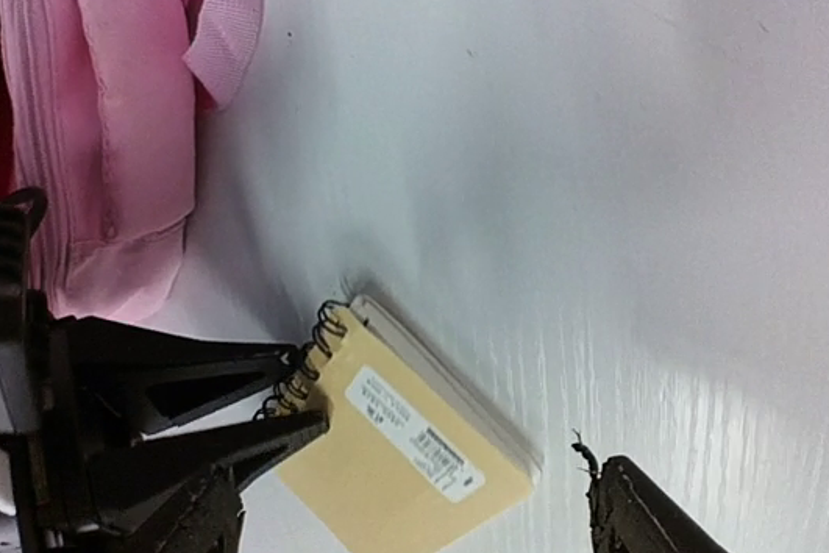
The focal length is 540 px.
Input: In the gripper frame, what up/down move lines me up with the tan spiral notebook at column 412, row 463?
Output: 0.05 meters down
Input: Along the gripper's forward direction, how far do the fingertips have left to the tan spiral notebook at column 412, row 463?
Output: 0.05 meters
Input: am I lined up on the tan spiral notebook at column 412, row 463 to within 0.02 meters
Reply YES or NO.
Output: NO
